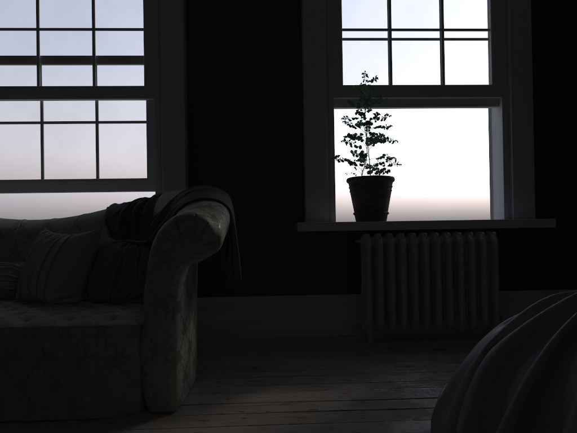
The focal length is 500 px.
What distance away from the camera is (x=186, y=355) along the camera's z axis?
8.29ft

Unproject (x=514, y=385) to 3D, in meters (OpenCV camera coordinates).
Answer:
(0.63, 0.45, 1.40)

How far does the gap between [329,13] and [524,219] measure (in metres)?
2.26

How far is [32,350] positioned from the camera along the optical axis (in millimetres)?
2332

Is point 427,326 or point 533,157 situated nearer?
point 427,326

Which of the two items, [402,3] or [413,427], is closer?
[413,427]

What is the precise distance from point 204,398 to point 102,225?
141 cm

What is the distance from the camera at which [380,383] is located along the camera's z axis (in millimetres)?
2768

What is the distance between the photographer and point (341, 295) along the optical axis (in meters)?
4.06

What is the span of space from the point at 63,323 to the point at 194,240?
29.3 inches

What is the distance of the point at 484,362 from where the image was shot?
58.4 inches

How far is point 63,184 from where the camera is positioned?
392cm

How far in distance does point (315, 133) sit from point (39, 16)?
2338mm

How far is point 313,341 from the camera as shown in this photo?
3.83 meters

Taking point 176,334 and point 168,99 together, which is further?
point 168,99

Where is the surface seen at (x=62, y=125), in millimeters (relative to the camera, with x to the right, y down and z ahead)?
(-1789, -799, 3951)

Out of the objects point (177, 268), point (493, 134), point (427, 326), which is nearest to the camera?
point (177, 268)

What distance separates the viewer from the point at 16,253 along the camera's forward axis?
10.7ft

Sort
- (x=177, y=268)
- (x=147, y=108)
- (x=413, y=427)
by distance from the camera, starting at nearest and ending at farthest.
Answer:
(x=413, y=427), (x=177, y=268), (x=147, y=108)

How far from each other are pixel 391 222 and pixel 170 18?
2.33m

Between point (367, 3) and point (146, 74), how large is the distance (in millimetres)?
1848

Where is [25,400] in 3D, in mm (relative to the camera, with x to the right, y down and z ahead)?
(-1206, 794, 2287)

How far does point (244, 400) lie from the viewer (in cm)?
252
